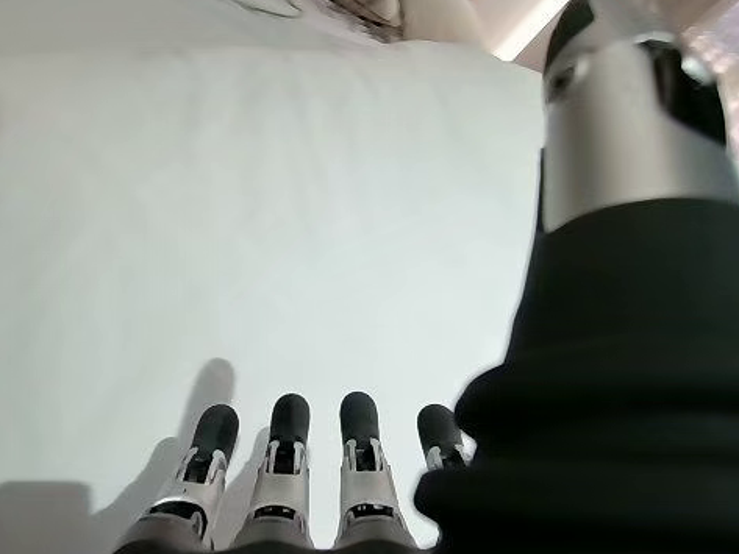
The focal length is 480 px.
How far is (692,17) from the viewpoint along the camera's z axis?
245.3cm

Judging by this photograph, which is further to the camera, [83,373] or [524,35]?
[524,35]

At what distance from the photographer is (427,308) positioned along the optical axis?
341 mm

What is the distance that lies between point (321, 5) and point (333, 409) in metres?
1.020

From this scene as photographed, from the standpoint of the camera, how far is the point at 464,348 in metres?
0.340

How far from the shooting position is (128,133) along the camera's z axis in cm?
28.9

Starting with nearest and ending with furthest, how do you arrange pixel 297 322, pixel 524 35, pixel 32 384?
pixel 32 384 → pixel 297 322 → pixel 524 35

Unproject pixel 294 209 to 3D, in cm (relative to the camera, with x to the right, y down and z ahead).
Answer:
(-5.1, -4.6, 32.6)

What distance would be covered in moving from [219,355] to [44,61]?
229 millimetres

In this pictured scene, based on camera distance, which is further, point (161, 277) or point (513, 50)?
point (513, 50)

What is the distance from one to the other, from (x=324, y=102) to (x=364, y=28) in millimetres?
831

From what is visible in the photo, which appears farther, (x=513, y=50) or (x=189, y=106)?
(x=513, y=50)

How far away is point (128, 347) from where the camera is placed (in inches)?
8.40

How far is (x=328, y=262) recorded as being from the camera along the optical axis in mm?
314

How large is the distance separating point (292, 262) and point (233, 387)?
0.096 m

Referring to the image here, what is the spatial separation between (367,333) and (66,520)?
7.08 inches

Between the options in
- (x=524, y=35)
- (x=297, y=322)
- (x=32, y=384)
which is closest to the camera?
(x=32, y=384)

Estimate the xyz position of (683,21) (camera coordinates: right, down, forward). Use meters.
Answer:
(1.454, -1.196, 2.468)

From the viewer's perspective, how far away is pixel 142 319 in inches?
8.83

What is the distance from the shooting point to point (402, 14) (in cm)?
123.7

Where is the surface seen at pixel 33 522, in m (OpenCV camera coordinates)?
(-0.126, 0.093, 0.167)

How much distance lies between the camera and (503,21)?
2460mm

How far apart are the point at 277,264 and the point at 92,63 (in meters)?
0.190
